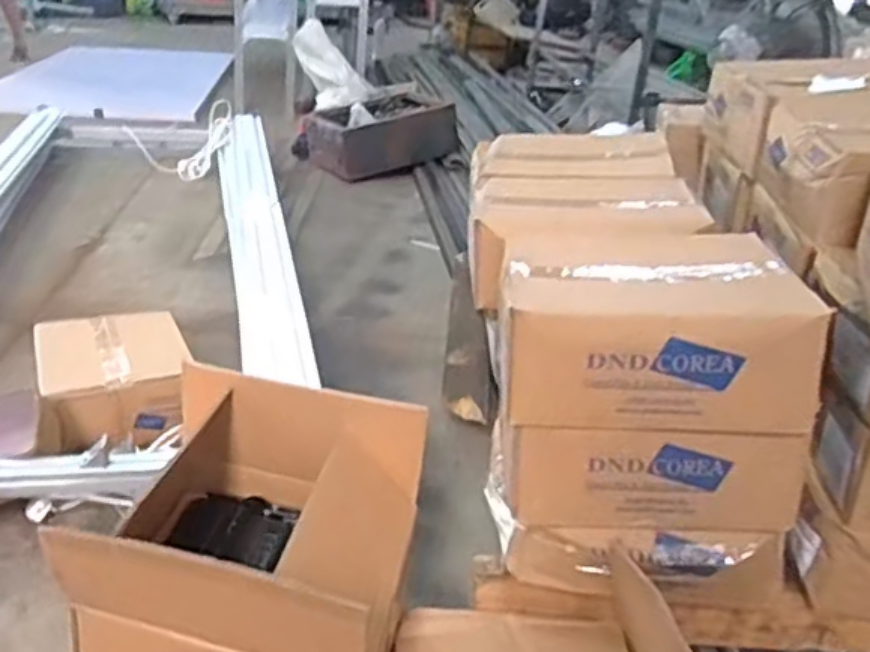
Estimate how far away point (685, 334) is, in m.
0.912
